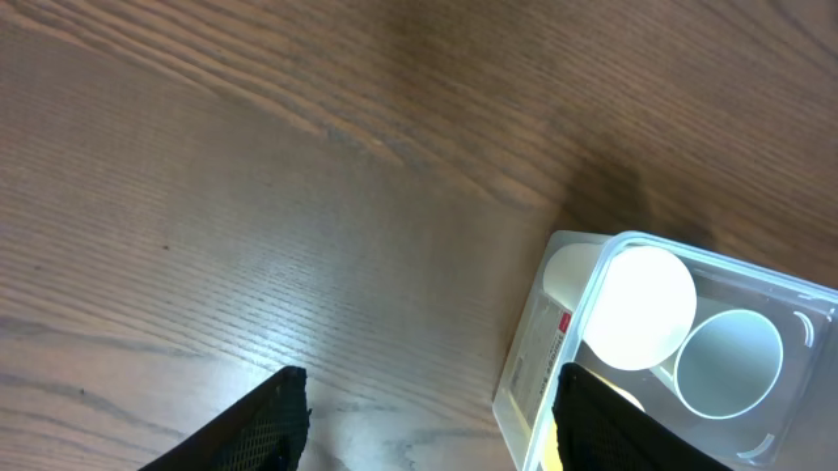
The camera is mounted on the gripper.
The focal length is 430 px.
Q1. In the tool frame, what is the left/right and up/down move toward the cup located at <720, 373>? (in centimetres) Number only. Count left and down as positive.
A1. (-21.3, 14.7)

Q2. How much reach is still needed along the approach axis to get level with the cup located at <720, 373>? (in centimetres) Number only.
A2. 15.6

